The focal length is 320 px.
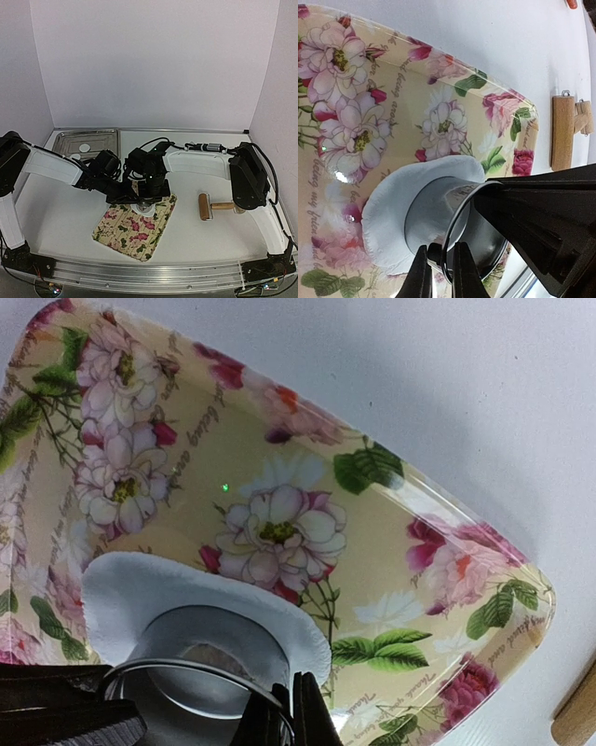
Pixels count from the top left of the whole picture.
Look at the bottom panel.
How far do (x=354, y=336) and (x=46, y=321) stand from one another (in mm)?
95

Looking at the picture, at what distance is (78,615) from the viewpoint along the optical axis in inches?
4.28

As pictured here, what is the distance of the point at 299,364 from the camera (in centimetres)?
8.4

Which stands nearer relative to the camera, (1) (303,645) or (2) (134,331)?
(2) (134,331)

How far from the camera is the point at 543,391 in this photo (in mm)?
81

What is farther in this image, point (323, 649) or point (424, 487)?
point (323, 649)

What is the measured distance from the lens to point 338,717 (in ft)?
0.396

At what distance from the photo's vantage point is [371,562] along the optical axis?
0.099 metres

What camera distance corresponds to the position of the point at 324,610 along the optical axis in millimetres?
104

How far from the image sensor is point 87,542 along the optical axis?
0.099m

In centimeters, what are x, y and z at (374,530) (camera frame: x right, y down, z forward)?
(2.5, 0.2, 9.6)

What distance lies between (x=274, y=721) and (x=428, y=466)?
0.278ft

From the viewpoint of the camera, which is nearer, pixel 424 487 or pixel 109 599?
pixel 424 487

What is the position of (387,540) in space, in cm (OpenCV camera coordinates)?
(3.0, 0.5, 9.6)

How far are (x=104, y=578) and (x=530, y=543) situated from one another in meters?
0.155

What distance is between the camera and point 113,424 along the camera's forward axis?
87mm

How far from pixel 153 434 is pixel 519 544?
0.130m
